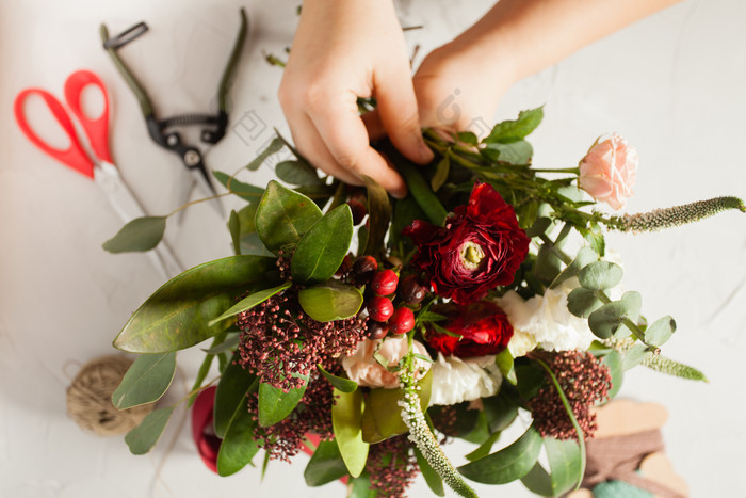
Input: how much farther is the ball of twine near x=100, y=398 compared to the red ranunculus flower near x=471, y=247
[centimetres] Leave out the unit.
Output: 25.9
Input: Okay, the scissor blade near x=132, y=212 versus the white flower near x=545, y=322: which one's closer to the camera?
Output: white flower
Input: From the camera, how far is the green leaf near x=191, y=305? [centimetres] Leave out the unit.
Output: 41.3
Input: How far is the spot at pixel x=152, y=0 from me, looking through this camera? [centimetres] Leave out the unit.
Output: 72.4
Input: In three-dimensional space, how far apart are the green leaf near x=191, y=305 and the red ranunculus flower near x=471, y=247? [centimetres] Leave out the unit.
Output: 16.3
Input: What's the depth of the spot at pixel x=17, y=419 in this frame? [centimetres] Leave out the unit.
Output: 72.9
Input: Please verify whether the lens is less than 94 centimetres from the spot at pixel x=106, y=263. True or false?
Output: true
Input: Work out how far the white flower near x=545, y=322 is from the ball of twine near x=100, y=398. [centimetres] Leave out the unit.
Output: 43.8
